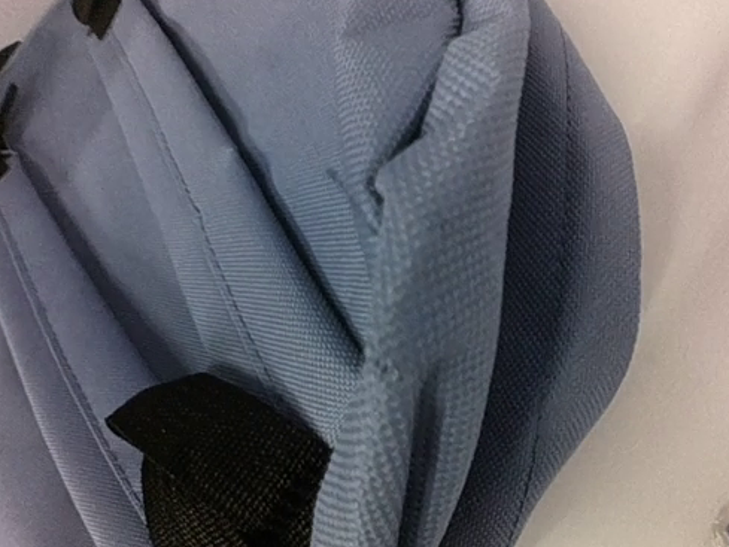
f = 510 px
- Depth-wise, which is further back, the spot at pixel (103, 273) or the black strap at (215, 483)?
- Looks like the spot at pixel (103, 273).
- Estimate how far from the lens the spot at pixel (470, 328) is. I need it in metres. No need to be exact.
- The depth is 0.08 m.
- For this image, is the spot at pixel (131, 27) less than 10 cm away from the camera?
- no
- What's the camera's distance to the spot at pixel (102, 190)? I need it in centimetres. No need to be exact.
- It's 21 cm away.
